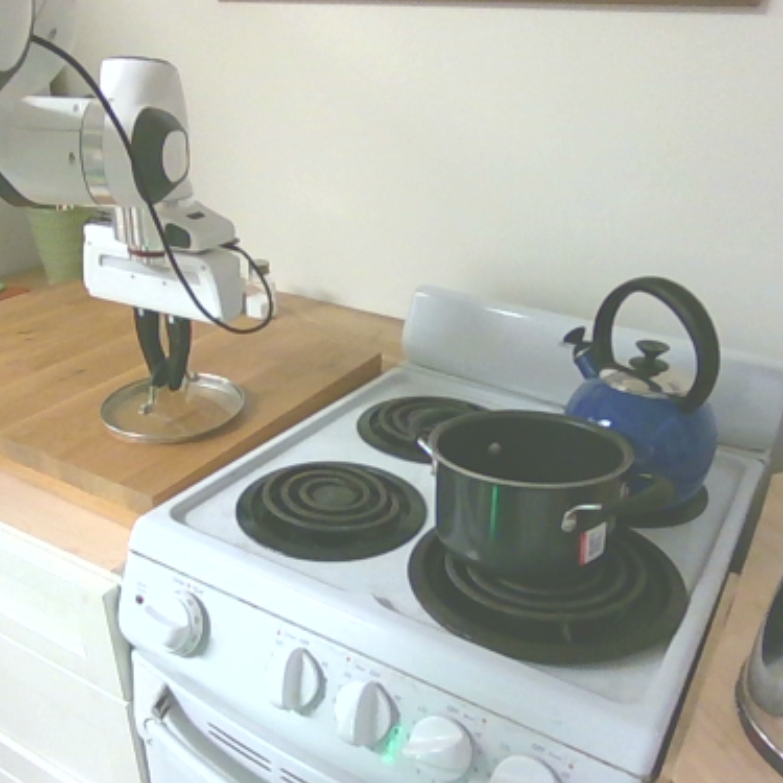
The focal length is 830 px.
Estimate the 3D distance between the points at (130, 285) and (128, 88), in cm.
22.0
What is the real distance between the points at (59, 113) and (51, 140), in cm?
2.6
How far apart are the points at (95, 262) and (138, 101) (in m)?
0.23
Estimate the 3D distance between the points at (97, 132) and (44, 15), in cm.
21.3
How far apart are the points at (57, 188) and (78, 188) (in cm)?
2.0
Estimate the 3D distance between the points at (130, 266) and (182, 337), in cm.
9.4
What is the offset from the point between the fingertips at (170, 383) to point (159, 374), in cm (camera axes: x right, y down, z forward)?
-1.1, -0.9, -0.4
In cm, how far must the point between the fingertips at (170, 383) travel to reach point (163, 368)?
1.9
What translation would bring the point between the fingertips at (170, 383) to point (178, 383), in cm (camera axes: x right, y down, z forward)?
1.3, 0.1, -1.6
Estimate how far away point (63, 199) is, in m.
0.76
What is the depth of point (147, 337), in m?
0.94
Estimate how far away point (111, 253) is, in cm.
90.6
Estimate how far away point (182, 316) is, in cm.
90.4
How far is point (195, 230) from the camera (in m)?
0.83
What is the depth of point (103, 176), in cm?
73.0
